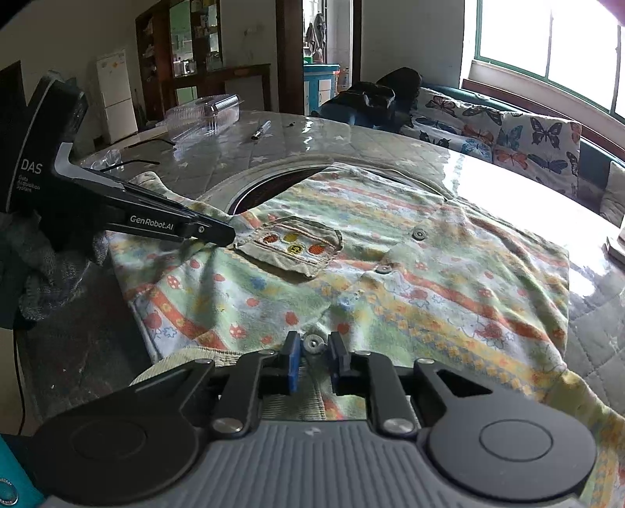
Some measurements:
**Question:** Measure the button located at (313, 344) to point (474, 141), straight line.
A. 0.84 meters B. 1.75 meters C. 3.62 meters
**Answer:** B. 1.75 meters

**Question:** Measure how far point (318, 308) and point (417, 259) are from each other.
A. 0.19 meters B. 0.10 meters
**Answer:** B. 0.10 meters

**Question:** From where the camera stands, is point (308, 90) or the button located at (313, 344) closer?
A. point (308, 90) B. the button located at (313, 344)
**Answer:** B. the button located at (313, 344)

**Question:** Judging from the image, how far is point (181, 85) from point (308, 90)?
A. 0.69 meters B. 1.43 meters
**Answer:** B. 1.43 meters

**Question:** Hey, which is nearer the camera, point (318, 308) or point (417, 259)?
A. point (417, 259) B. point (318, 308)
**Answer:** B. point (318, 308)

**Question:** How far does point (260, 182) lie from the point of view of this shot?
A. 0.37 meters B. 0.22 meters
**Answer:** A. 0.37 meters

